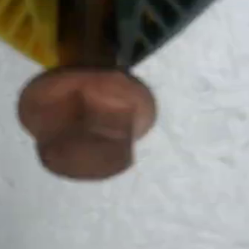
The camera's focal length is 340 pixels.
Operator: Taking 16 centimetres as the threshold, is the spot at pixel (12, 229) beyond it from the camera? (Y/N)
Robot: Y.
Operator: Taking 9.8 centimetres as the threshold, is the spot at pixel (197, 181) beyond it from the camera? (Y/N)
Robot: Y.
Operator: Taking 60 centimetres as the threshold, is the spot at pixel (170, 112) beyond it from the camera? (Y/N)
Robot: N.
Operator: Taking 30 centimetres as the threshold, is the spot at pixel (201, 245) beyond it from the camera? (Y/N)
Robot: N.
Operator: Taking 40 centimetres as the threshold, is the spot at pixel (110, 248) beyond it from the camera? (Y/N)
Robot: N.
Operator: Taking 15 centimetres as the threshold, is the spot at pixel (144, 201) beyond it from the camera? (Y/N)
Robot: Y.
